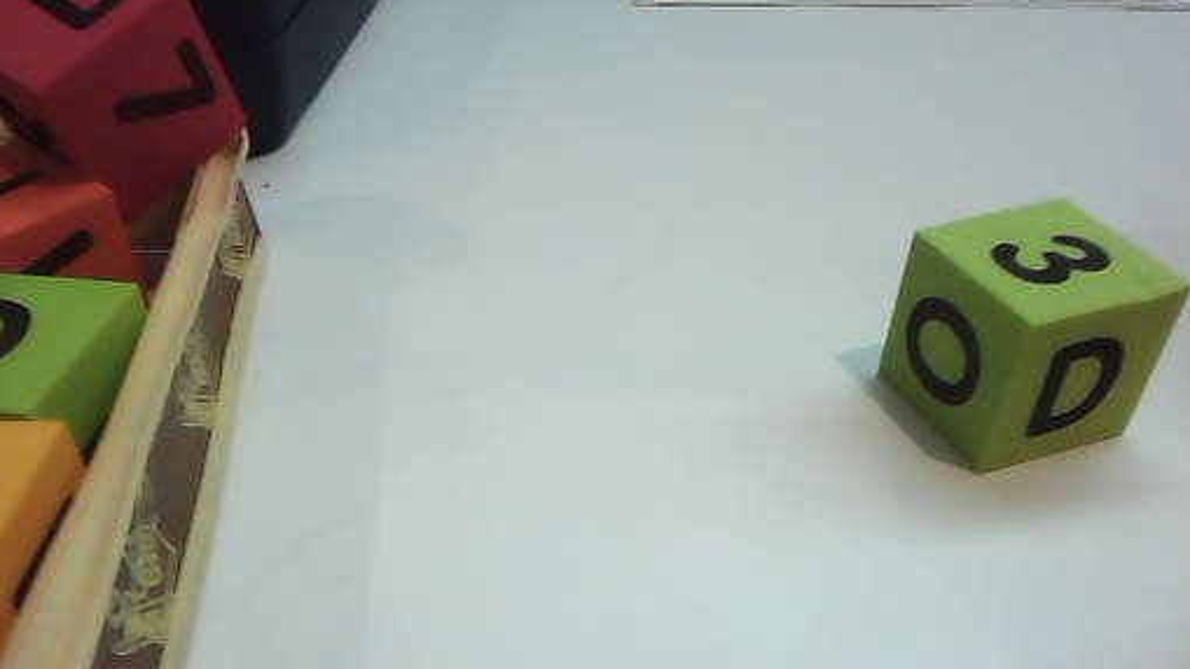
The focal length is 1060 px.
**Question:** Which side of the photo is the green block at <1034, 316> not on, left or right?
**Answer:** left

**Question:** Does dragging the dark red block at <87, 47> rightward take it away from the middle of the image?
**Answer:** no

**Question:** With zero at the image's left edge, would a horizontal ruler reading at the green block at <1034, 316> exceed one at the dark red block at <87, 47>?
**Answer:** yes

